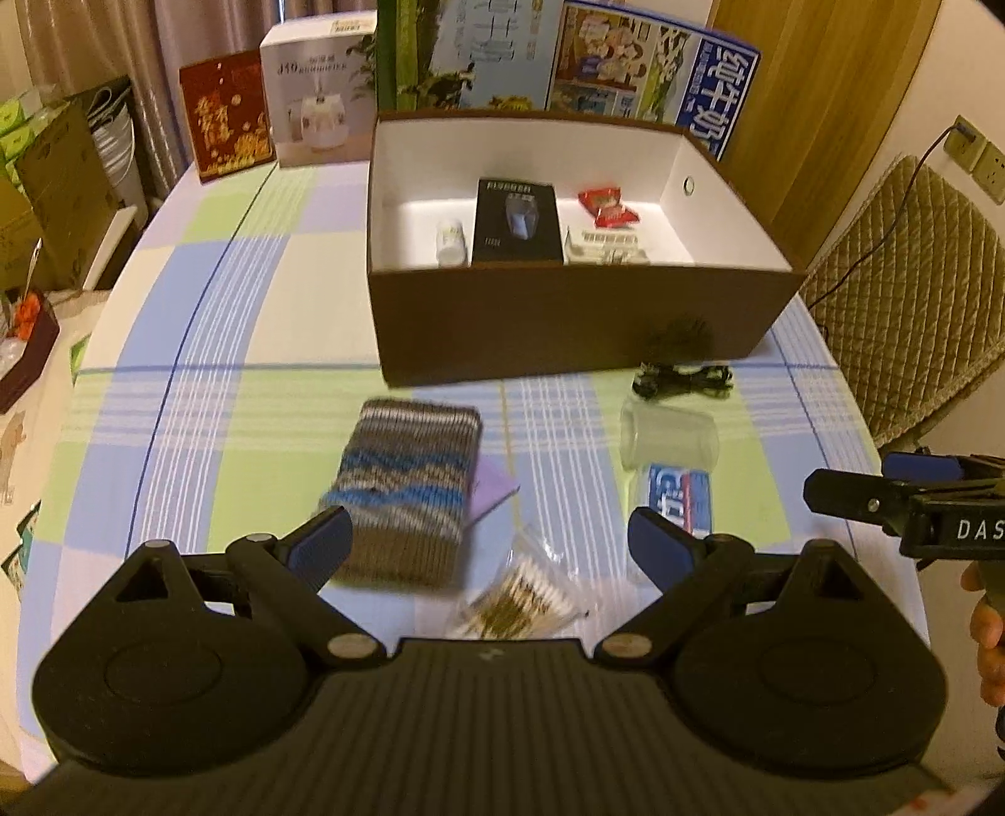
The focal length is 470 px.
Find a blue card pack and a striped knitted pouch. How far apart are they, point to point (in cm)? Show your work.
Blue card pack: at (682, 496), depth ~ 29.6 cm
Striped knitted pouch: at (409, 490), depth ~ 28.2 cm
Offset across the image ~ 17.8 cm
Depth offset = 29.6 - 28.2 = 1.4 cm
Total distance = sqrt(offset across the image**2 + depth offset**2) = sqrt(17.8**2 + 1.4**2) = 17.9 cm
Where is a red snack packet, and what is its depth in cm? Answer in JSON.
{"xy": [609, 214], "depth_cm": 46.3}
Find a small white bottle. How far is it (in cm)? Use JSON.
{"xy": [451, 240], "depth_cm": 41.0}
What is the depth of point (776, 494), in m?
0.333
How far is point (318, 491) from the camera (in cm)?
29.8
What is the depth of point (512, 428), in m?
0.342
